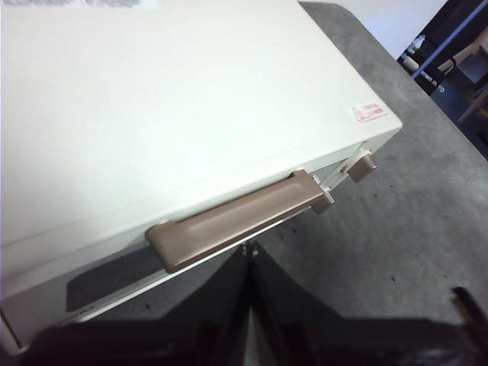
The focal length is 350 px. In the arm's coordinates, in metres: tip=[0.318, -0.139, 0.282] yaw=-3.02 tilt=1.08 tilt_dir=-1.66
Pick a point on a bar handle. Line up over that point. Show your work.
Bar handle: at (237, 221)
Spot straight below the gripper: (205, 320)
Error right in the image ≈ 0.017 m
Error up in the image ≈ 0.065 m
Image right, in the arm's axes = (cos(yaw), sin(yaw)) = (cos(-3.02), sin(-3.02)) = (-0.993, -0.121)
Image up, in the arm's axes = (-sin(yaw), cos(yaw)) = (0.121, -0.993)
Move = error right * image right + error up * image up = 0.017 * (-0.993, -0.121) + 0.065 * (0.121, -0.993) = (-0.009, -0.067) m
Goal = tip + move = (0.318, -0.139) + (-0.009, -0.067) = (0.309, -0.206) m
Length of the move = sqrt((-0.009)^2 + (-0.067)^2) = 0.068 m
Already lined up (within 0.02 m)? 0.068 >= 0.02, so no
